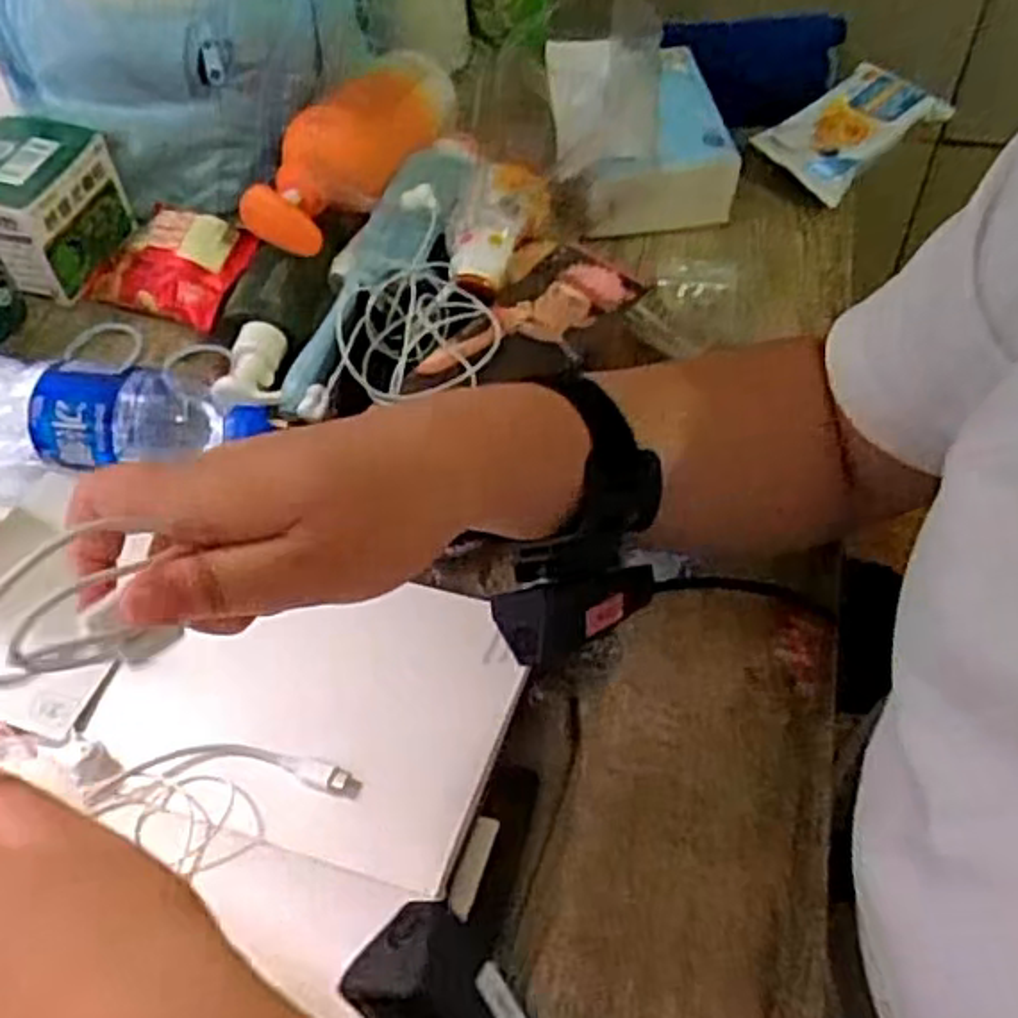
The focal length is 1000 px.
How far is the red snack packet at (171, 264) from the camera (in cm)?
63.6
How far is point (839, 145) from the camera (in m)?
0.69
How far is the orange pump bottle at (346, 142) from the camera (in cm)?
64.9
